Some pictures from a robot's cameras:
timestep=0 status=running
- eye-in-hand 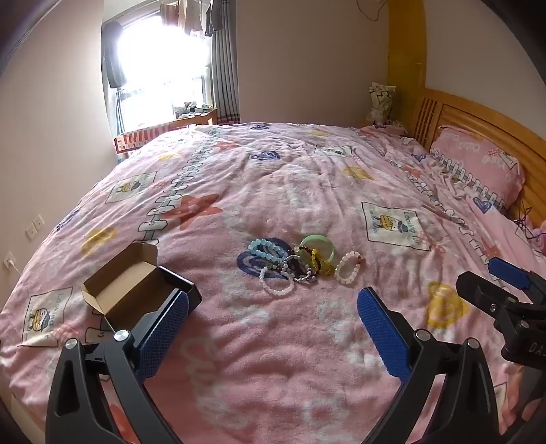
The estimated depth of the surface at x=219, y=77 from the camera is 186.1 cm.
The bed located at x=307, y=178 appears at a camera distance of 66.1 cm.
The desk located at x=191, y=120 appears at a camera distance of 174.4 cm.
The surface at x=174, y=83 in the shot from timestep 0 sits 197.1 cm from the camera.
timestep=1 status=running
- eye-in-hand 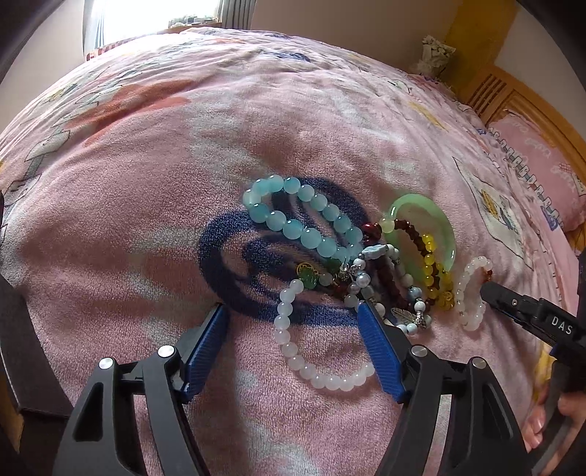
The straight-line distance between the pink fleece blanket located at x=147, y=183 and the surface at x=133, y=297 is 7.2 cm.
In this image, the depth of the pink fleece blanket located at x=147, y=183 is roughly 11.7 cm.
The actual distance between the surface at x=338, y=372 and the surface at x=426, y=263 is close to 9.8 cm.
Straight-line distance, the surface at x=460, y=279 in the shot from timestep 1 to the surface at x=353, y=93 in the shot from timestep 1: 32.7 cm.
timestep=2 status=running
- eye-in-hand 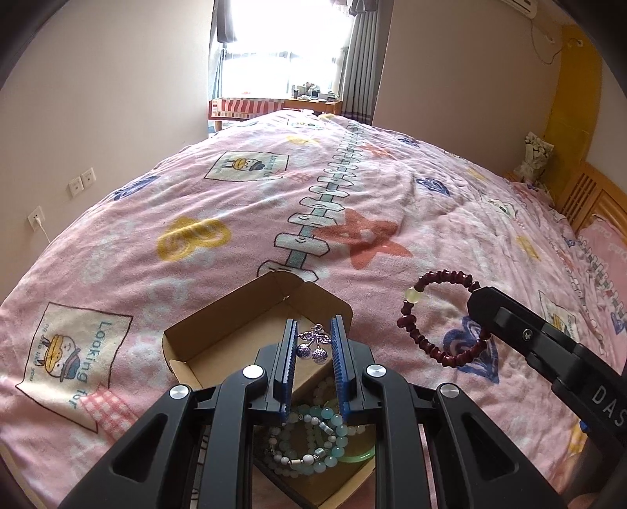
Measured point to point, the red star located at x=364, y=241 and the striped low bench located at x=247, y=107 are 193.1 cm apart.
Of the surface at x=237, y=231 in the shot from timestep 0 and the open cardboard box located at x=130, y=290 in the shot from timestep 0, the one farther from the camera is the surface at x=237, y=231 in the shot from timestep 0.
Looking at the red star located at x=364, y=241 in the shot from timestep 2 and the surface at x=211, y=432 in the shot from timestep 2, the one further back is the red star located at x=364, y=241 in the shot from timestep 2.
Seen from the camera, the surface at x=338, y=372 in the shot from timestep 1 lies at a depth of 9.8 cm.
